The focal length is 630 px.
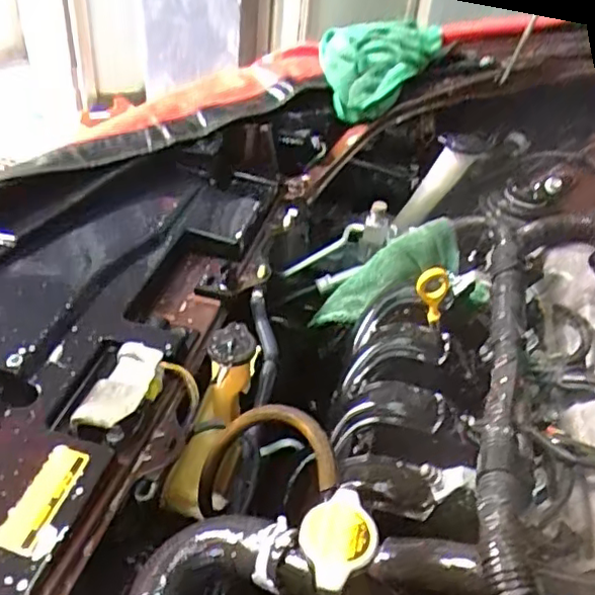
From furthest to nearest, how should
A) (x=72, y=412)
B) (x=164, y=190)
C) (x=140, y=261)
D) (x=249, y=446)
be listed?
(x=164, y=190)
(x=140, y=261)
(x=249, y=446)
(x=72, y=412)

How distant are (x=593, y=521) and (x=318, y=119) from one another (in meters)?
0.541

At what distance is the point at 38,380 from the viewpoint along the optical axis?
49.1 centimetres

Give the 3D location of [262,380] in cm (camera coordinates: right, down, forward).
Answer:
(-3.2, 7.5, 57.2)

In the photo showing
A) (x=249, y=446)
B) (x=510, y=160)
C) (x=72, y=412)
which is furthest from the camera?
(x=510, y=160)

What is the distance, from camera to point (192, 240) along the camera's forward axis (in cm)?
65.5

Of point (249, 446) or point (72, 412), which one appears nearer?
point (72, 412)

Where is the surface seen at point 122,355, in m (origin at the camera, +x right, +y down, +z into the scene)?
(-0.143, 0.048, 0.518)

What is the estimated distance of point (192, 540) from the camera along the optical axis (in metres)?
0.438

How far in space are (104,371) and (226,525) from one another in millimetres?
159

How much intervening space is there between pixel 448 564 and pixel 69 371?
1.042ft

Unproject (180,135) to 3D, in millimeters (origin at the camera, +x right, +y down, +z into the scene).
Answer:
(-132, -184, 717)

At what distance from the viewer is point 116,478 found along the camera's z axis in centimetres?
45.8

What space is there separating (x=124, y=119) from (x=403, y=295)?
1.223 ft

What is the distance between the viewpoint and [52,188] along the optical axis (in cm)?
63.0

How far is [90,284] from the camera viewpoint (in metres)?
0.576

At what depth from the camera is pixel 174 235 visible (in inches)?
25.65

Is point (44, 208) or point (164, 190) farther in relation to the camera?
point (164, 190)

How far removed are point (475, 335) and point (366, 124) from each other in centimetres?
29.3

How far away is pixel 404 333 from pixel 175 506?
261mm

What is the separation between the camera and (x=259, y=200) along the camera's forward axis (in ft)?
2.493

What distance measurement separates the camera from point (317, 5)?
4.904 feet
